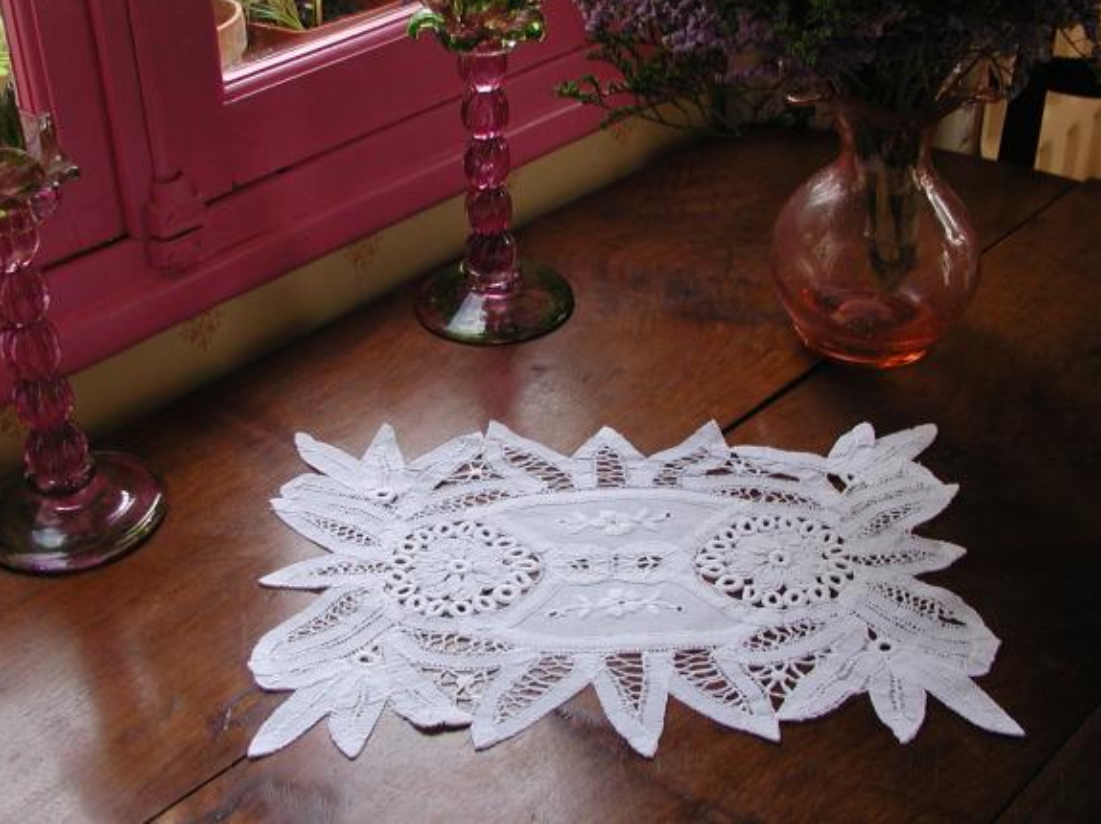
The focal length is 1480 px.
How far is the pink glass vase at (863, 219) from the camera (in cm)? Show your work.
Edges: (874, 107), (874, 367)
True size ≈ 21.1 cm
Apparent size = 367 - 107 = 260 px
Distance = focal length · true size / apparent size = 1480 · 21.1 / 260 = 120.1 cm
